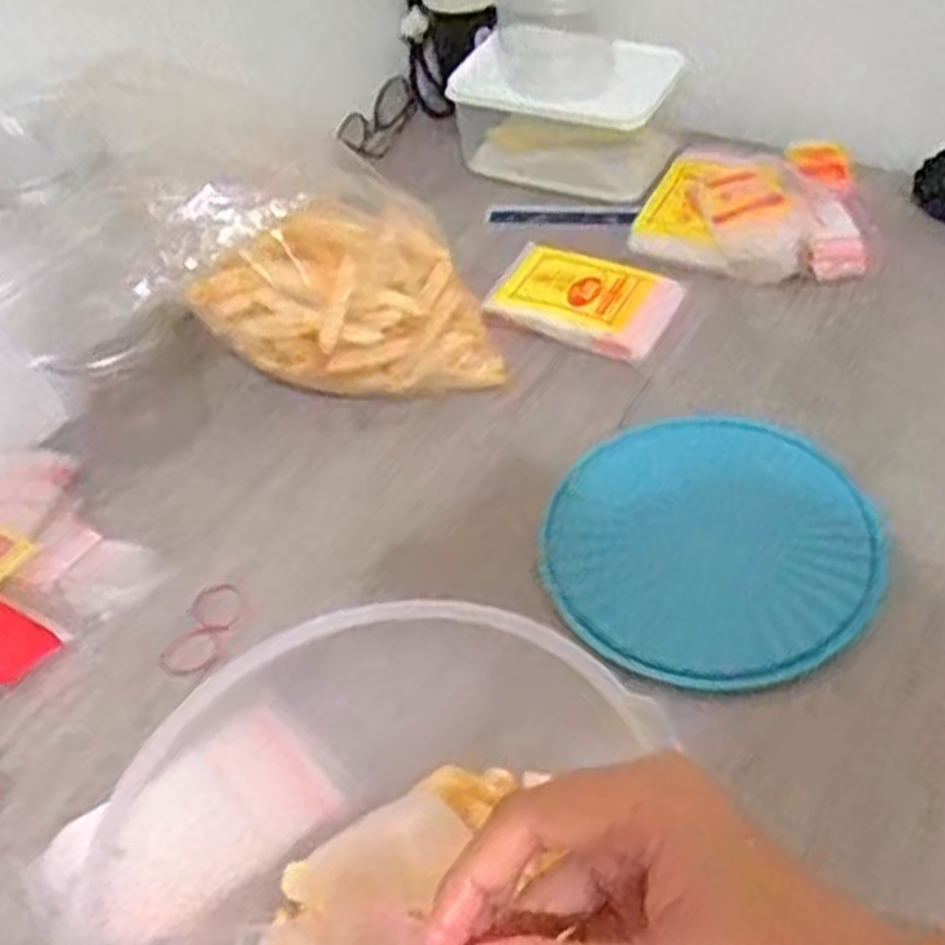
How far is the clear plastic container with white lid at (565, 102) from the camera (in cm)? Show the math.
Edges: (445, 92), (669, 130)
Actual size ≈ 20.6 cm
Size in pixels = √((669 − 445)² + (130 − 92)²) = 227 px
Focal length ≈ 1090 px
Distance from the camera = focal length × actual size / size in pixels = 1090 × 20.6 / 227 = 98.9 cm
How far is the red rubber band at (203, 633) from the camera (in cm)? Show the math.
Edges: (233, 584), (176, 677)
Actual size ≈ 6.9 cm
Size in pixels = √((233 − 176)² + (677 − 584)²) = 109 px
Distance from the camera = focal length × actual size / size in pixels = 1090 × 6.9 / 109 = 69.0 cm
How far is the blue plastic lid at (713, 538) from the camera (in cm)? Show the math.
Edges: (538, 554), (889, 554)
Actual size ≈ 21.7 cm
Size in pixels = 889 − 538 = 351 px
Distance from the camera = focal length × actual size / size in pixels = 1090 × 21.7 / 351 = 67.4 cm
